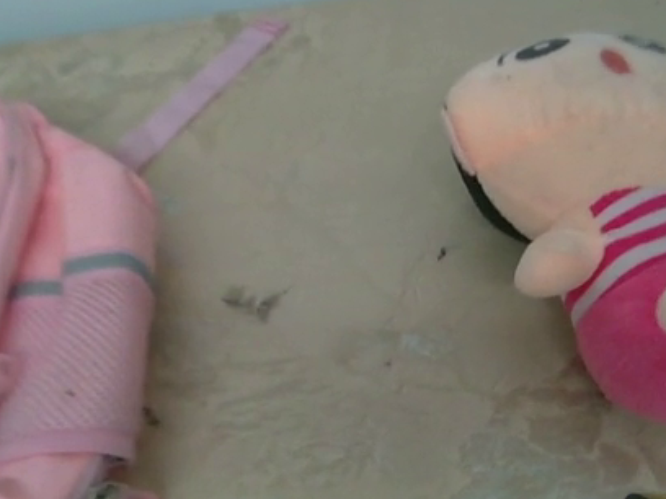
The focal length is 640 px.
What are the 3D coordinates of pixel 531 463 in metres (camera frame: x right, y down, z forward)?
(0.080, 0.086, 0.259)

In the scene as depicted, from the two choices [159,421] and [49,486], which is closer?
[49,486]

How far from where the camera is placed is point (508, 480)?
0.837ft

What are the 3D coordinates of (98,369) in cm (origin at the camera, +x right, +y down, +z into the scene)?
(-9.2, 4.7, 24.4)

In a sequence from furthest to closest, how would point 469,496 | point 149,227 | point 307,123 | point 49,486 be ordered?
point 307,123, point 149,227, point 469,496, point 49,486

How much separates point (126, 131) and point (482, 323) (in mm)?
256

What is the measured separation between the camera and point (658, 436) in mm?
263

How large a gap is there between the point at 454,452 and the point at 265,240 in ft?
0.485

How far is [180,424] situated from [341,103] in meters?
0.227

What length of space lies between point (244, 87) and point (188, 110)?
0.041 meters

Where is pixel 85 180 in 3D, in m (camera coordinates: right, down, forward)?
(-0.120, -0.034, 0.306)

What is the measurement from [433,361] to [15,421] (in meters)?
0.177

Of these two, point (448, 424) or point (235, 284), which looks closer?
point (448, 424)

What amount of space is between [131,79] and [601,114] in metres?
0.316

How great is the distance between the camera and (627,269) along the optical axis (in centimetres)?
23.8

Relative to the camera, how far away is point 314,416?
0.912 feet

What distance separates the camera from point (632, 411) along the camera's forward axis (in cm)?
27.0

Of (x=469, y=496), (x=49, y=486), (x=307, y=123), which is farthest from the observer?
(x=307, y=123)

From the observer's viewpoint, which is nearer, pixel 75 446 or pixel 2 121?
pixel 75 446

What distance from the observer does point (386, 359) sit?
0.963 feet

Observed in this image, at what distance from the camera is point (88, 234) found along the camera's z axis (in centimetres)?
28.2

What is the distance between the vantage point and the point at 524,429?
0.268m

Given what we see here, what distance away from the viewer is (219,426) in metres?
0.278
